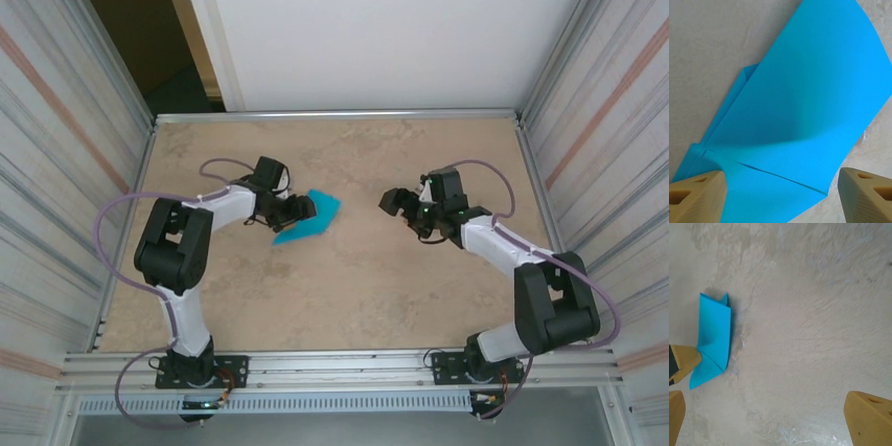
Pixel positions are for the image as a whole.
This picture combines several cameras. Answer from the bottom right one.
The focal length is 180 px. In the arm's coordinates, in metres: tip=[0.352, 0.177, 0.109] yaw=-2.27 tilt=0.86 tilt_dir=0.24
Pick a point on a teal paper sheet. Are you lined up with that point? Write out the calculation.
Teal paper sheet: at (715, 334)
Where the gripper would land, going straight down: (838, 371)
Offset right in the image ≈ -0.185 m
Offset up in the image ≈ 0.031 m
Image right, in the arm's axes = (cos(yaw), sin(yaw)) = (cos(-2.27), sin(-2.27)) = (-0.644, -0.765)
Image up, in the arm's axes = (-sin(yaw), cos(yaw)) = (0.765, -0.644)
Move = offset right × image right + offset up × image up = -0.185 × (-0.644, -0.765) + 0.031 × (0.765, -0.644) = (0.143, 0.122) m
New position = tip + move = (0.352, 0.177) + (0.143, 0.122) = (0.495, 0.299) m
Distance to move = √(0.143² + 0.122²) = 0.188 m
Lined up (within 0.02 m)? 0.188 ≥ 0.02, so no
